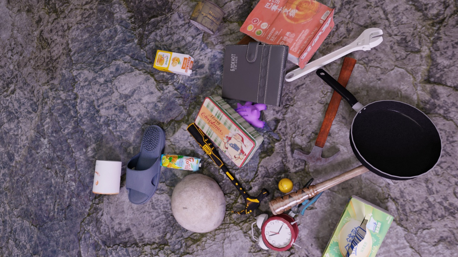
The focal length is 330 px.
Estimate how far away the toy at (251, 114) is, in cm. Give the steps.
Edges: (236, 109), (265, 109)
Physical size: about 8.5 cm
Size in the image = 265 - 236 = 29 px
Depth = focal length * physical size / size in the image = 330 * 8.5 / 29 = 96.7 cm
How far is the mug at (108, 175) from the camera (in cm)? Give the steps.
Edges: (106, 160), (106, 194)
Physical size: about 11.0 cm
Size in the image = 194 - 160 = 34 px
Depth = focal length * physical size / size in the image = 330 * 11.0 / 34 = 106.8 cm
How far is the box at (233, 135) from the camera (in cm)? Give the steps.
Edges: (202, 104), (253, 154)
Physical size: about 20.6 cm
Size in the image = sqrt((253 - 202)^2 + (154 - 104)^2) = 71 px
Depth = focal length * physical size / size in the image = 330 * 20.6 / 71 = 95.7 cm
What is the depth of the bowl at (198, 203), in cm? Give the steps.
Edges: (198, 173), (198, 233)
Physical size: about 17.2 cm
Size in the image = 233 - 173 = 60 px
Depth = focal length * physical size / size in the image = 330 * 17.2 / 60 = 94.6 cm
